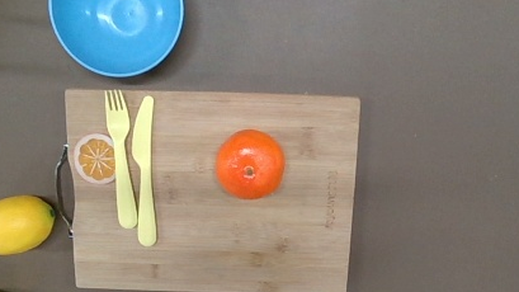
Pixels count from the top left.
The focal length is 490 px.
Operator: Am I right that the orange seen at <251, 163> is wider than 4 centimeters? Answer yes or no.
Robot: Yes
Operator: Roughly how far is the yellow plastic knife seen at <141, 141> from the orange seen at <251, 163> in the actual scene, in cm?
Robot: About 13.6 centimeters
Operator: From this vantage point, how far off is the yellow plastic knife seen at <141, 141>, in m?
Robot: About 0.554 meters
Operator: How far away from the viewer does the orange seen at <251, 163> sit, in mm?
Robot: About 505 millimeters
